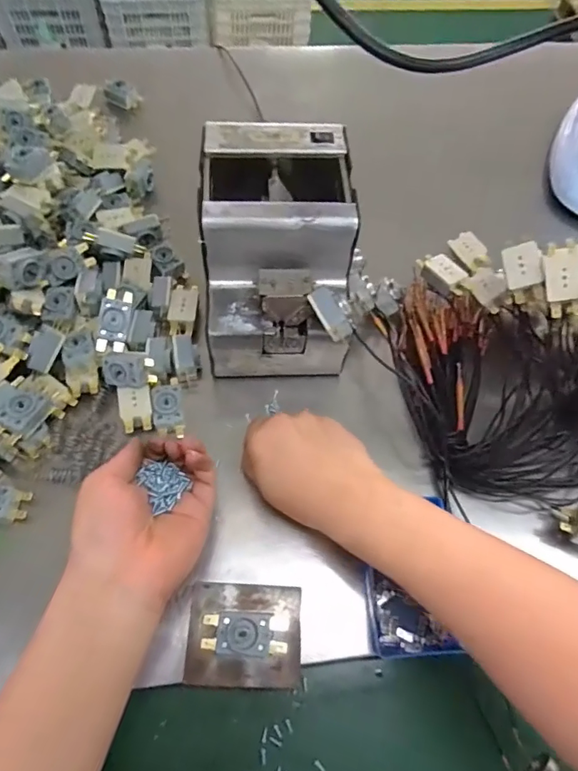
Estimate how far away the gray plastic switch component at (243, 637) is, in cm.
33.2
